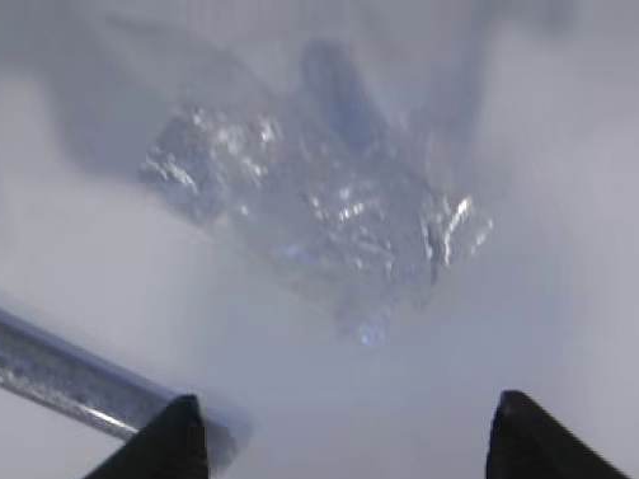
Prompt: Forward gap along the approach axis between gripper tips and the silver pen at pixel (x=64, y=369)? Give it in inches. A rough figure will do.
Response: 2 inches

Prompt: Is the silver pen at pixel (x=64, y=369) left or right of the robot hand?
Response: Left

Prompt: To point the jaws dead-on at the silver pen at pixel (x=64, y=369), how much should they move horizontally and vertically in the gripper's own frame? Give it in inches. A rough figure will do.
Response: Left 3 inches / down 1 inch

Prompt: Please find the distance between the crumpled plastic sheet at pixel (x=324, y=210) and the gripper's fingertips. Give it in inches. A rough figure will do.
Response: 3 inches

